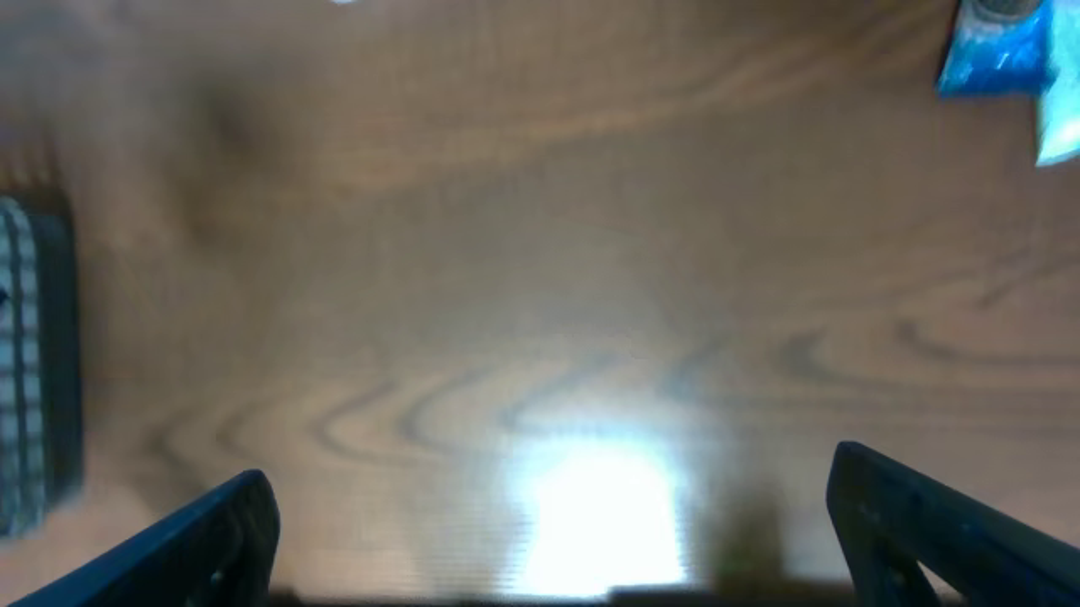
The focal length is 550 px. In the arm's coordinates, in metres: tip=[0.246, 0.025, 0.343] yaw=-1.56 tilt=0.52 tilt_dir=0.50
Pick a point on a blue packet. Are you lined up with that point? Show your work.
Blue packet: pixel (999, 51)
Going straight down, the gripper lands at: (653, 357)
Error right in the picture ≈ 0.220 m
Error up in the picture ≈ 0.205 m
Picture right, in the arm's axes = (cos(yaw), sin(yaw)) = (cos(-1.56), sin(-1.56)) = (0.011, -1.000)
Picture up, in the arm's axes = (-sin(yaw), cos(yaw)) = (1.000, 0.011)
Move = error right * picture right + error up * picture up = 0.220 * (0.011, -1.000) + 0.205 * (1.000, 0.011) = (0.207, -0.218) m
Goal = tip + move = (0.246, 0.025) + (0.207, -0.218) = (0.453, -0.193) m
Distance to move = sqrt(0.207^2 + (-0.218)^2) = 0.301 m
Lined up (within 0.02 m)? 0.301 >= 0.02, so no
